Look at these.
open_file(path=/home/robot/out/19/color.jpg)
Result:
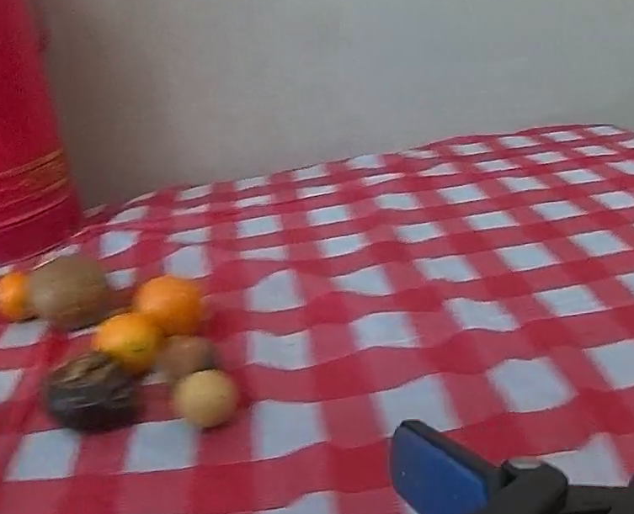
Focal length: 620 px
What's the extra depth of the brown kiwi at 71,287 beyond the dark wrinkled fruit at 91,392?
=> Estimated 9.1 cm.
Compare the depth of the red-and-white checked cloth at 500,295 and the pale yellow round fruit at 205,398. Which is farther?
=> The red-and-white checked cloth is deeper.
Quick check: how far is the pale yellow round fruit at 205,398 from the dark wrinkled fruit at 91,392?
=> About 5.4 cm.
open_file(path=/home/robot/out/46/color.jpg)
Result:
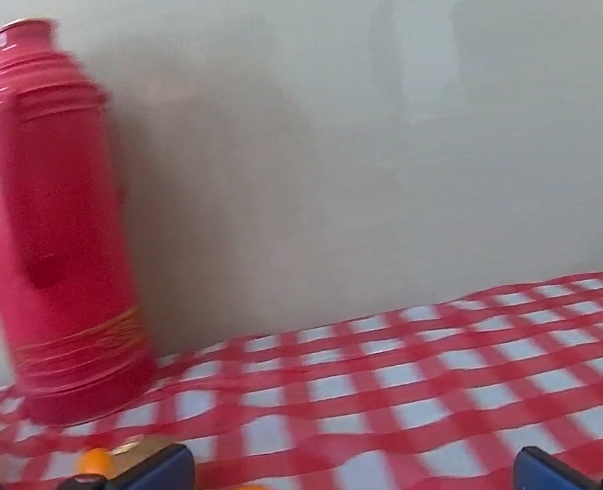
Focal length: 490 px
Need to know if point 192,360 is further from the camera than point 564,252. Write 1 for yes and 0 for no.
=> 0
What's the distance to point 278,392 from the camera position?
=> The camera is 39.1 cm from point 278,392.
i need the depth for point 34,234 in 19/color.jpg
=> Roughly 49.8 cm from the viewpoint.
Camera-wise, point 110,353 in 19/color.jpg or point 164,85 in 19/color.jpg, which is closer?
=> Looks like point 110,353 in 19/color.jpg.
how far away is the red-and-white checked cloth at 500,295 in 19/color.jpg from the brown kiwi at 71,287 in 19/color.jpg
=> That's roughly 25.3 cm.
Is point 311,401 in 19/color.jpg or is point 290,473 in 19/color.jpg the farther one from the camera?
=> It would be point 311,401 in 19/color.jpg.
